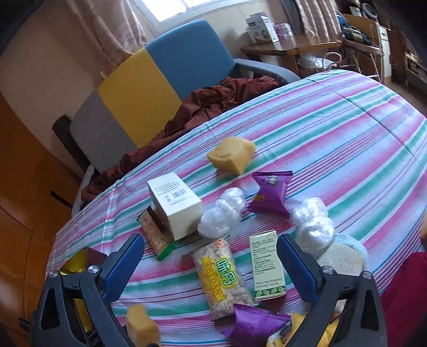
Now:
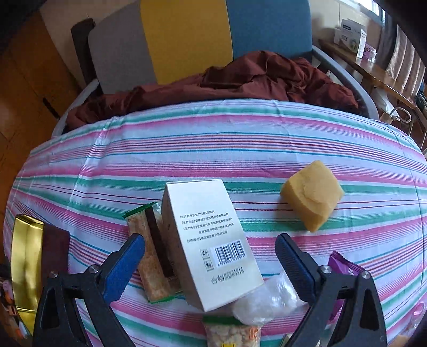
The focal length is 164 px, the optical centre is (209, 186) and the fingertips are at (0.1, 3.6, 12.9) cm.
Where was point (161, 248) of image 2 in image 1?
[157, 220]
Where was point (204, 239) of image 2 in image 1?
[166, 192]
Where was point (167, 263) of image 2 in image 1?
[162, 226]
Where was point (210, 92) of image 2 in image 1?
[169, 138]
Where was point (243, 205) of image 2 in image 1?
[197, 183]
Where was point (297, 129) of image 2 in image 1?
[221, 129]
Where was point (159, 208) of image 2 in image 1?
[152, 202]
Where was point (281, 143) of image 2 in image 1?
[212, 143]
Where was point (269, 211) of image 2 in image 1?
[212, 178]
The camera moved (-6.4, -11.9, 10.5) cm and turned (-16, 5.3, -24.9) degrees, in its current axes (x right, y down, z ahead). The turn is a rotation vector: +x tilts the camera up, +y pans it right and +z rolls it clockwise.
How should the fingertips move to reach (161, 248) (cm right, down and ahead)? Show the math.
In image 1: (157, 220)
Lens distortion: small
Without the rotation = (157, 220) rotated by (16, -5.3, 24.9) degrees = (140, 146)
Parallax in y = 146 - 248 = -102 px
Pixels from centre = 146 - 186 = -40 px
Depth = (focal length × move down - pixels from centre × move ahead) / parallax = (164 × (-11.9) - (-40) × 10.5) / (-102) = (-1951.6 - (-420)) / (-102) = -1531.6 / (-102) = 15.0 cm
Right of the camera ≈ -4.8 cm
Down from the camera ≈ 6.1 cm
From the fingertips = (right, down, depth) - fingertips = (-4.8, 6.1, 15.0) - (0.1, 3.6, 12.9) = (-4.9, 2.5, 2.1) cm
Between the fingers? no
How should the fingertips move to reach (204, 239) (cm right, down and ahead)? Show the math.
In image 1: (166, 192)
Lens distortion: small
Without the rotation = (166, 192) rotated by (16, -5.3, 24.9) degrees = (159, 122)
Parallax in y = 122 - 239 = -117 px
Pixels from centre = 122 - 186 = -64 px
Depth = (focal length × move down - pixels from centre × move ahead) / parallax = (164 × (-11.9) - (-64) × 10.5) / (-117) = (-1951.6 - (-672)) / (-117) = -1279.6 / (-117) = 10.9 cm
Right of the camera ≈ -0.3 cm
Down from the camera ≈ 3.7 cm
From the fingertips = (right, down, depth) - fingertips = (-0.3, 3.7, 10.9) - (0.1, 3.6, 12.9) = (-0.4, 0.1, -2.0) cm
Between the fingers? yes
